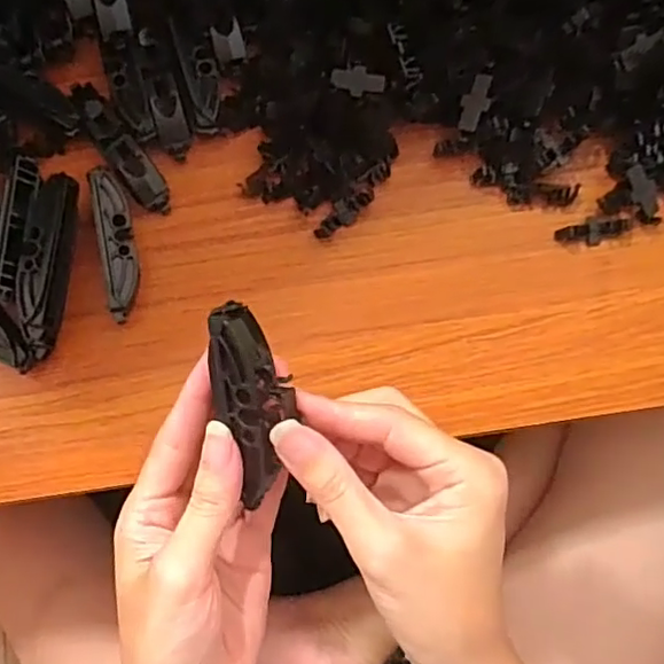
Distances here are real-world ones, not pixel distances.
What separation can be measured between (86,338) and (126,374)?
2.9cm

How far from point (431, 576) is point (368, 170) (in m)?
0.212

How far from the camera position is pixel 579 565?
0.461m

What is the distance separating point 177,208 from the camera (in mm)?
362

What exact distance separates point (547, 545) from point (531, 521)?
0.021m

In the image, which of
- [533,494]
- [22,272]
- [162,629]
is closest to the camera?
[162,629]

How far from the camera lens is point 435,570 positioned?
22.7 centimetres

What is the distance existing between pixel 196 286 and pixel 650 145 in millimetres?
231

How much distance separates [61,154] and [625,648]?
464mm

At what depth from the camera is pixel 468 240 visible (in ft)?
1.192

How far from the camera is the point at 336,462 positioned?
0.233 metres

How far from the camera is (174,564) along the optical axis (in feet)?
0.729

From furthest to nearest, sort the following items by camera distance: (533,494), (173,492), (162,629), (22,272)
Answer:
(533,494) → (22,272) → (173,492) → (162,629)

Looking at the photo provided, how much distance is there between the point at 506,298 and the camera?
0.359 m

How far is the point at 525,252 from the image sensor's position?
0.365 m

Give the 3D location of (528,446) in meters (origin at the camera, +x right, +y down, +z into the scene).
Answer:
(0.140, 0.085, 0.505)

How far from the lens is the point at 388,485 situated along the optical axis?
27.2cm

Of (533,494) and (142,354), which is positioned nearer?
(142,354)

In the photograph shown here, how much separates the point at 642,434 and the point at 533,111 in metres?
0.216

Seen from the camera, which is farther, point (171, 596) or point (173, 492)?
point (173, 492)

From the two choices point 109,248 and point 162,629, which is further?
point 109,248

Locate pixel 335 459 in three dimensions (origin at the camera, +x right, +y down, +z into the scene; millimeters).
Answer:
(1, 45, 233)

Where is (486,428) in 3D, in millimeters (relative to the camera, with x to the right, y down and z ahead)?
(76, 50, 349)
